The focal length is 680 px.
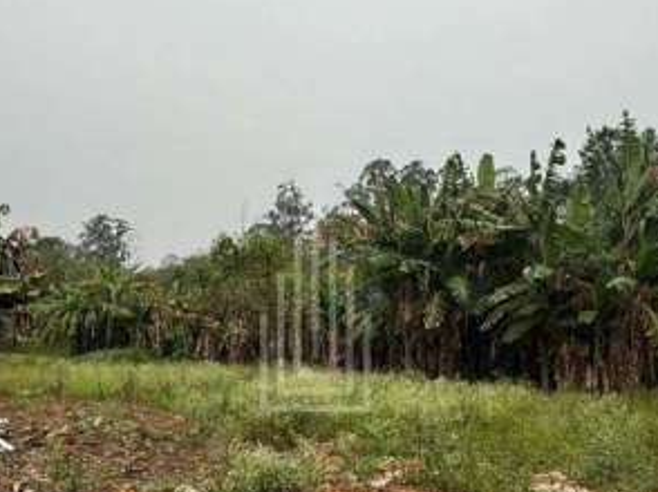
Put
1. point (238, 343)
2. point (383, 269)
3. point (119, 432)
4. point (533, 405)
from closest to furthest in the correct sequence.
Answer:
point (119, 432)
point (533, 405)
point (383, 269)
point (238, 343)

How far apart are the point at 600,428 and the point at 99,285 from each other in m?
16.1

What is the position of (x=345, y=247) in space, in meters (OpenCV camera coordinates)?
(0.33, 0.09, 13.80)

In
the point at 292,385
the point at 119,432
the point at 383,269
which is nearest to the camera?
the point at 119,432

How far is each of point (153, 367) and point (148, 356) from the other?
4915mm

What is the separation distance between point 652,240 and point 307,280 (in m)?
8.69

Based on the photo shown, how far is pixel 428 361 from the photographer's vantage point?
1354cm

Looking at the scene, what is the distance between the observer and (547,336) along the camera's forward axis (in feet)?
38.9

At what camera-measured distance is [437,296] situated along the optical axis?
40.3 feet

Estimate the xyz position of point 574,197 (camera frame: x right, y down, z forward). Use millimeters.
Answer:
(3836, -696, 10876)

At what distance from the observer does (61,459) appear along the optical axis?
17.8 feet

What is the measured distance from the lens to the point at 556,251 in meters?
10.9

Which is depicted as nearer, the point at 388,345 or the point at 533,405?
the point at 533,405

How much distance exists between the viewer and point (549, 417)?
302 inches

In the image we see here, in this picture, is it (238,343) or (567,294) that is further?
(238,343)

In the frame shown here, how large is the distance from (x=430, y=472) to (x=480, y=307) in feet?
20.6

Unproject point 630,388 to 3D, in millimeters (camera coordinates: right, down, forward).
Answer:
(4776, 2303, 10728)

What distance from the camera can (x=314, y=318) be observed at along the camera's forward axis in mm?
16721

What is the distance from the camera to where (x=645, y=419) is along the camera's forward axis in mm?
7891

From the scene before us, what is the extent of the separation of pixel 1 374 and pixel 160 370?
3047mm

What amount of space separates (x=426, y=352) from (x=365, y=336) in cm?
154

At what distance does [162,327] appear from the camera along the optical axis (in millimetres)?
19277

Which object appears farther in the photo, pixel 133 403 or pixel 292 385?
pixel 292 385
